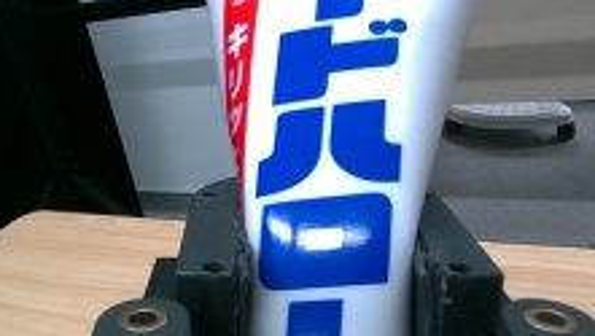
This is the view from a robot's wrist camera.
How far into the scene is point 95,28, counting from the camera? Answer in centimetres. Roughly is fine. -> Depth: 156 cm.
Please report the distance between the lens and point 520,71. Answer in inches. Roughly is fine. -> Somewhere near 49 in.
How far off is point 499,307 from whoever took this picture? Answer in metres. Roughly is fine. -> It's about 0.08 m away.
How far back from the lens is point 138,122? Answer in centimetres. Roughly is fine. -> The camera is 166 cm from point 138,122.
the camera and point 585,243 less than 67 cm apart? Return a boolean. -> false
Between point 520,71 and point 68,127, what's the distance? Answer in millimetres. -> My estimate is 1122 mm.
